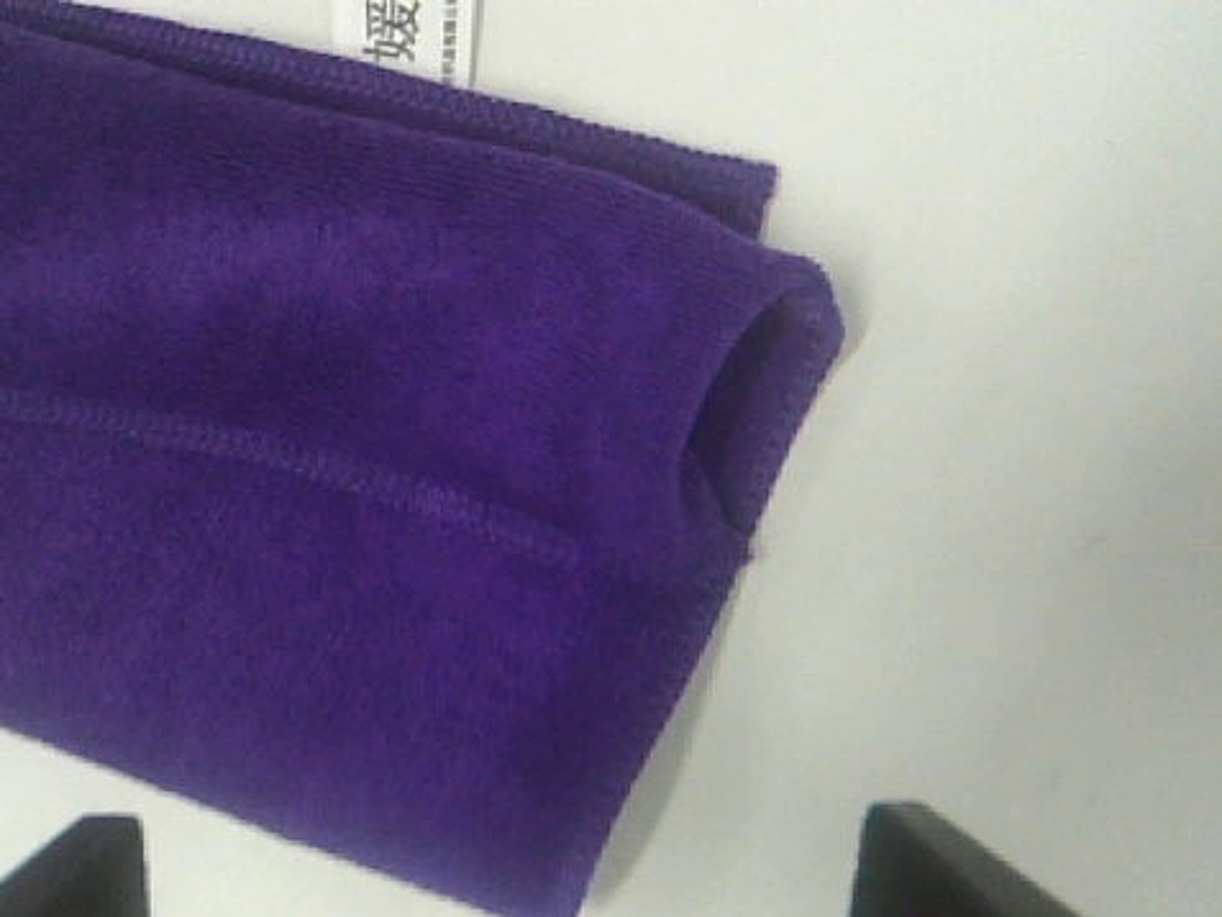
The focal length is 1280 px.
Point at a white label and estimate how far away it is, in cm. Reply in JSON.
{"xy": [421, 49], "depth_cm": 22.5}
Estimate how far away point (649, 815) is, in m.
0.221
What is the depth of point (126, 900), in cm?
11.2
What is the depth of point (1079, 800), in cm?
21.1
